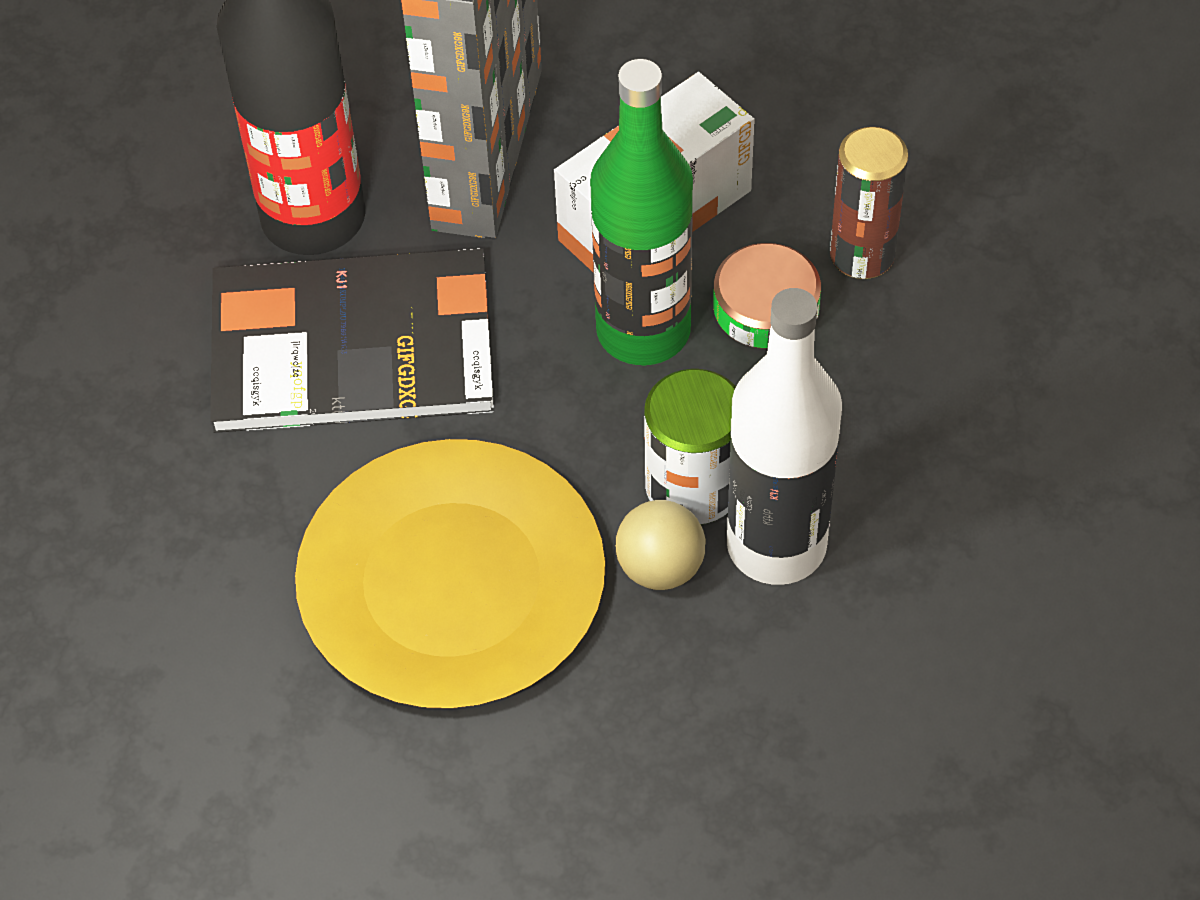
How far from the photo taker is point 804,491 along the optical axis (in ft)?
5.684

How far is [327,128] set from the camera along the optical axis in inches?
74.92

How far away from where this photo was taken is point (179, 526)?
1.879m

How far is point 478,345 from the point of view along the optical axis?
1944 millimetres

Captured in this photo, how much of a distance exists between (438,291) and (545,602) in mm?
295

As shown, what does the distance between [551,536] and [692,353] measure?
20.6cm

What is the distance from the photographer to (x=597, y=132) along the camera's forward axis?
2.081m

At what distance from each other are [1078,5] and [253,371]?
793mm

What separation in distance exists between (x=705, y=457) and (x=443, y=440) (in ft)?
0.741

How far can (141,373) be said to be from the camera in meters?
1.957

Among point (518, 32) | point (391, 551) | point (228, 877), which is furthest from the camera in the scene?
point (518, 32)

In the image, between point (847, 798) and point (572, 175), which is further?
point (572, 175)

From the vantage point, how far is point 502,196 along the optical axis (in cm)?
202.2

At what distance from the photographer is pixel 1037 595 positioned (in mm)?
1829

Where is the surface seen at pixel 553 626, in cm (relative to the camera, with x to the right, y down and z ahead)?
(-3.4, 13.0, 181.1)

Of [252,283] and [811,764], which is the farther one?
[252,283]

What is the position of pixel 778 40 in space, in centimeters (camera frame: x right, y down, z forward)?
(15.5, -35.5, 213.3)
